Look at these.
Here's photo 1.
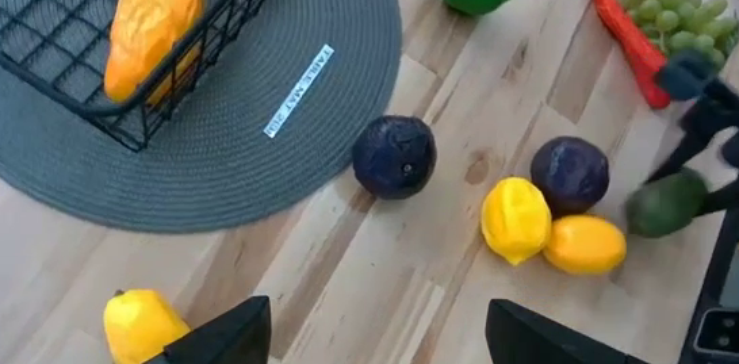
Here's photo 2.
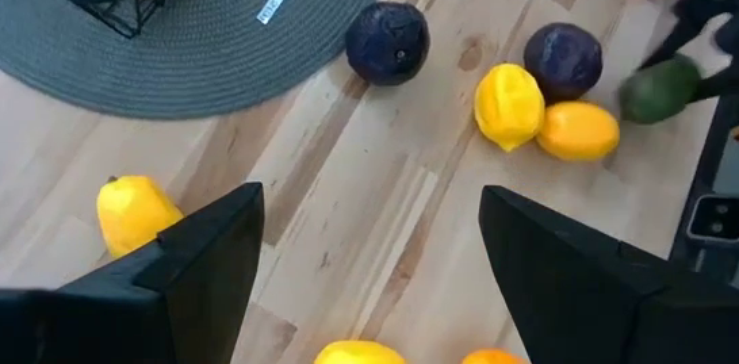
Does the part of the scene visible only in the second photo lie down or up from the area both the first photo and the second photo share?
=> Down
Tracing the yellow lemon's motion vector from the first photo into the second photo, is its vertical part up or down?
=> Up
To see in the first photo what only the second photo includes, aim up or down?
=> Down
